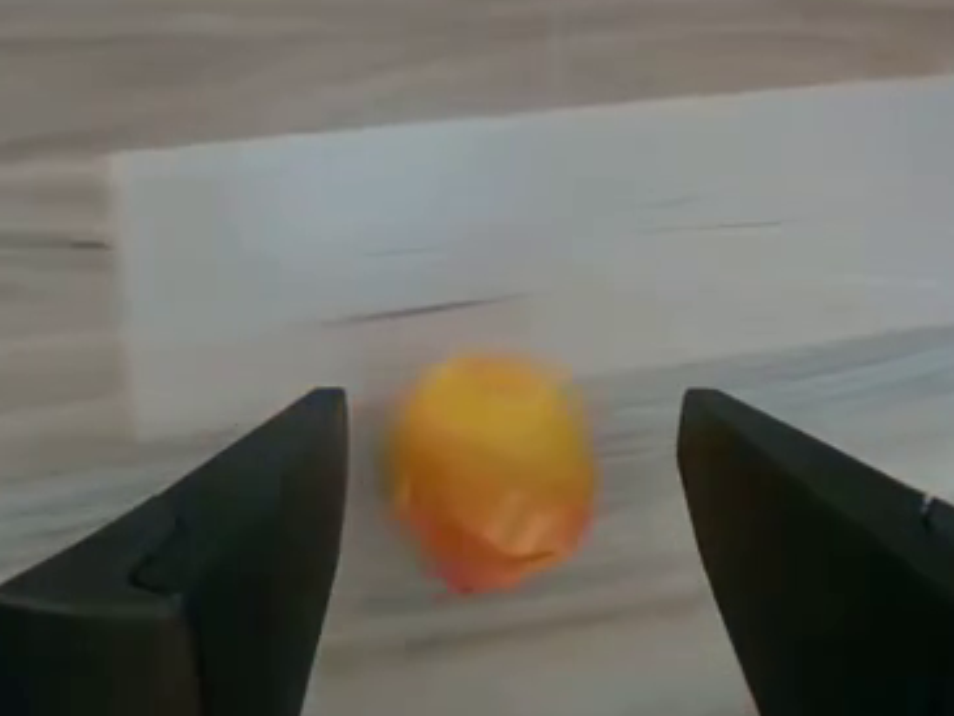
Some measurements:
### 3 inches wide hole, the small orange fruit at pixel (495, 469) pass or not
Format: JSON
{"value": true}

